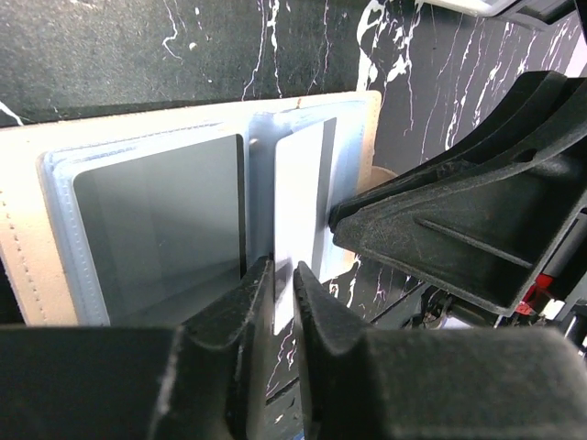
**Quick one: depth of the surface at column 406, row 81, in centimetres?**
19.9 centimetres.

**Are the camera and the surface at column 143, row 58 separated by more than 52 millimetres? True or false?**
true

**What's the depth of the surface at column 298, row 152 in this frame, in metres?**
Somewhere near 0.134 metres.

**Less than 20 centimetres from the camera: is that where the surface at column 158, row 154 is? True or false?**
true

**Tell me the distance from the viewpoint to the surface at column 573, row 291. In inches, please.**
It's roughly 5.6 inches from the lens.

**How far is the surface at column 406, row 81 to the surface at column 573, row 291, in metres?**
Somewhere around 0.130 metres.

